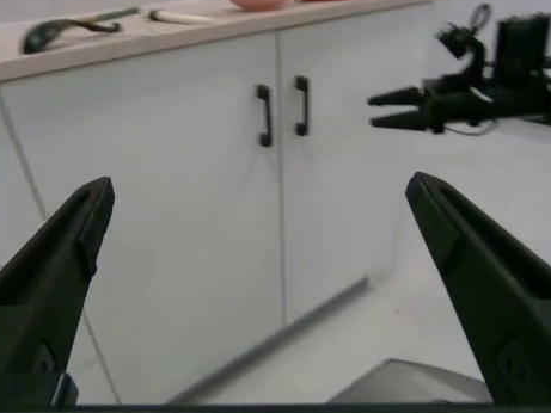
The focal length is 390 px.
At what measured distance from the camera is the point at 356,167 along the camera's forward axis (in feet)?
2.861

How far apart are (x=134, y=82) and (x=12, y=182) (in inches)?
7.67

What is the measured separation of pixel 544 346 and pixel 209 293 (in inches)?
26.90

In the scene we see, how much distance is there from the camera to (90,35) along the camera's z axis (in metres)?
0.496

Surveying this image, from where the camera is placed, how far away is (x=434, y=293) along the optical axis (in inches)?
46.15

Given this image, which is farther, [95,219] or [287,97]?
[287,97]

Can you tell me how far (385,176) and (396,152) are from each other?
0.199 feet

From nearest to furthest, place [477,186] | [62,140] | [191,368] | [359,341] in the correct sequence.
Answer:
1. [62,140]
2. [191,368]
3. [359,341]
4. [477,186]

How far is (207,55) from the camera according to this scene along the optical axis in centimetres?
54.1

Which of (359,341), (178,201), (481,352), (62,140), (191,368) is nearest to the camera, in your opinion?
(481,352)

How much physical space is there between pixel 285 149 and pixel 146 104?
280 millimetres

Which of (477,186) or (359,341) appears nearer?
(359,341)

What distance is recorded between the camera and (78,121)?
463 millimetres

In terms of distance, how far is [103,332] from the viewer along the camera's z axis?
602 mm

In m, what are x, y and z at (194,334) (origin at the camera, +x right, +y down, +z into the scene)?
(-0.158, 0.249, 0.740)

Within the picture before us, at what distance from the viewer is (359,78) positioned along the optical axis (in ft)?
2.533

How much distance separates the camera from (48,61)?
16.21 inches

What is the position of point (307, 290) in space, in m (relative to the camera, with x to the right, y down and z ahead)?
(0.075, 0.198, 0.929)

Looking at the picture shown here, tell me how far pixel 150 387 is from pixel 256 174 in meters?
0.452

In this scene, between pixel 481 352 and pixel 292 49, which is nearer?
pixel 481 352

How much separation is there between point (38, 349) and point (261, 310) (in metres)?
0.794

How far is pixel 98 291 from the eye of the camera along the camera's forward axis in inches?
22.43

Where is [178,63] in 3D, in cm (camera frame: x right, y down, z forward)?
(-13.1, -19.5, 51.8)
